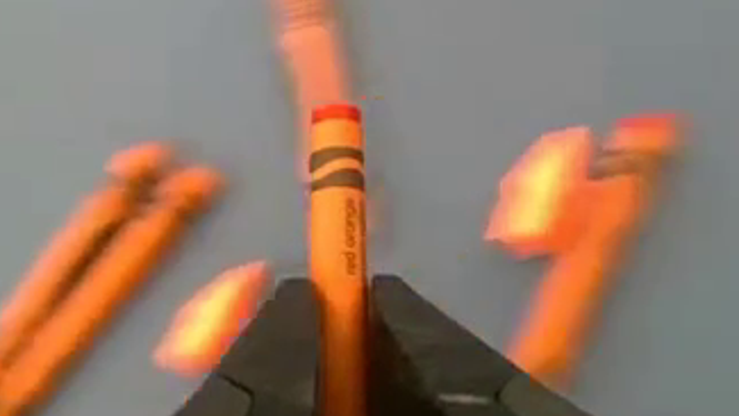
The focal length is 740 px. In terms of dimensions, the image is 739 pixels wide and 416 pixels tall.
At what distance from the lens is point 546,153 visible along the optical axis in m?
0.155

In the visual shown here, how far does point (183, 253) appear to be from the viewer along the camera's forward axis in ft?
0.561

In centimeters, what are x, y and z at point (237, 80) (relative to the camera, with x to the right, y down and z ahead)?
(-3.3, -3.2, 18.1)

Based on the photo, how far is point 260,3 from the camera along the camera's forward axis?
186mm

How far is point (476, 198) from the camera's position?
0.160 m

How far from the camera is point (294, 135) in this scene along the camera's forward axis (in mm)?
173

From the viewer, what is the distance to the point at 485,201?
0.522ft

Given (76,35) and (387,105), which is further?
(76,35)

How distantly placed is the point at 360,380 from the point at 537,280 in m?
0.064

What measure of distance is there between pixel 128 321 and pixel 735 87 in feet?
0.453

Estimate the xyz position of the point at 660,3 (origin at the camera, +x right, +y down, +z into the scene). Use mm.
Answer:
(60, -43, 163)

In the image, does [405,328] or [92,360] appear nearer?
[405,328]

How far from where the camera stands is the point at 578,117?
0.524ft

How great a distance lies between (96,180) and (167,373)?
0.177 ft

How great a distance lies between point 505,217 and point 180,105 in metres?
0.084

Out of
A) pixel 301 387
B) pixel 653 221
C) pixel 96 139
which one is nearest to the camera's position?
pixel 301 387

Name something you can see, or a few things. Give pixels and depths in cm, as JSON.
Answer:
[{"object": "orange crayon", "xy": [335, 283], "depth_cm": 10.2}]

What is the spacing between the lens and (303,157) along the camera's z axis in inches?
6.74
